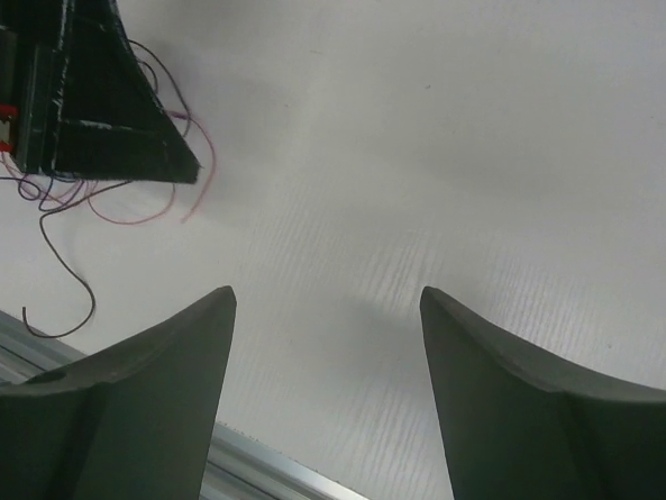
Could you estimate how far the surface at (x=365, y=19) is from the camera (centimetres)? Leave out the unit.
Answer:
31.7
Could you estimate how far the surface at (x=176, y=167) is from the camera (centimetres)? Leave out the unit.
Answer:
22.3
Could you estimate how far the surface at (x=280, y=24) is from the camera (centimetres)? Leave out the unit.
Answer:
33.4
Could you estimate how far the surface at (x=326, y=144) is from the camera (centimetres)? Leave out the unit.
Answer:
31.2
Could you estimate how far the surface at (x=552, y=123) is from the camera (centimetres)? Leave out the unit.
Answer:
27.6
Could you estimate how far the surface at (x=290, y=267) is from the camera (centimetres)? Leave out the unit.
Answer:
30.8
